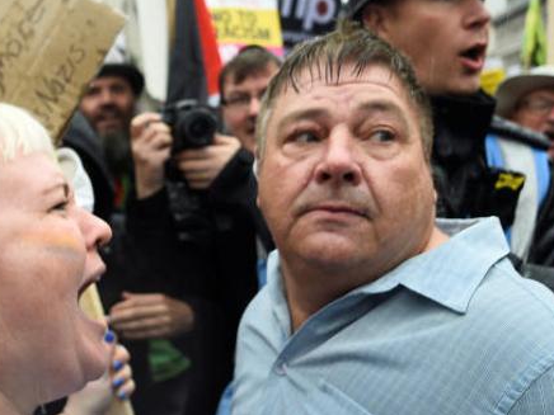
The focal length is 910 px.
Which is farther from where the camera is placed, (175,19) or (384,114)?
(175,19)

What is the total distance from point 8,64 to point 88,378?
985 mm

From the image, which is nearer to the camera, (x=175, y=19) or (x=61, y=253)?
(x=61, y=253)

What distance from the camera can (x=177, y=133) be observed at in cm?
319

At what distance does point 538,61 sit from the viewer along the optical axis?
21.4ft

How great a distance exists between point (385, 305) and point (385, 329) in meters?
0.06

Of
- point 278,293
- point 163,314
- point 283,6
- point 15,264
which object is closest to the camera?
point 15,264

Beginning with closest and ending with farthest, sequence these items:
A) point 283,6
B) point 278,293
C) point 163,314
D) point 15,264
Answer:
point 15,264, point 278,293, point 163,314, point 283,6

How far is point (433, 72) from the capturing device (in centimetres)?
232

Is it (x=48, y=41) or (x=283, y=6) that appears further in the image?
(x=283, y=6)

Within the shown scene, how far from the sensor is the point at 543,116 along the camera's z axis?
179 inches

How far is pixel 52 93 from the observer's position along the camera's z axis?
234 centimetres

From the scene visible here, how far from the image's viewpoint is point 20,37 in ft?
7.71

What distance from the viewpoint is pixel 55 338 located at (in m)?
1.67

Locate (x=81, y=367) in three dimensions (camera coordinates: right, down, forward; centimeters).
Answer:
(-37, 31, 172)

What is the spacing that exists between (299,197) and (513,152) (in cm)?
84

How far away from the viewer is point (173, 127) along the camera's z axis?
3213 millimetres

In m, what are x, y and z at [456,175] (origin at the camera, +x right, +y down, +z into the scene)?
(0.45, -0.08, 2.30)

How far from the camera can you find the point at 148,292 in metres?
3.42

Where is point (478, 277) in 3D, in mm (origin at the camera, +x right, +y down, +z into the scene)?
(366, 127, 1684)

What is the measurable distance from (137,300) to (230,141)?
68 cm

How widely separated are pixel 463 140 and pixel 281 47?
2810 millimetres

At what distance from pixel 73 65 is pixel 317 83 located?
76 centimetres
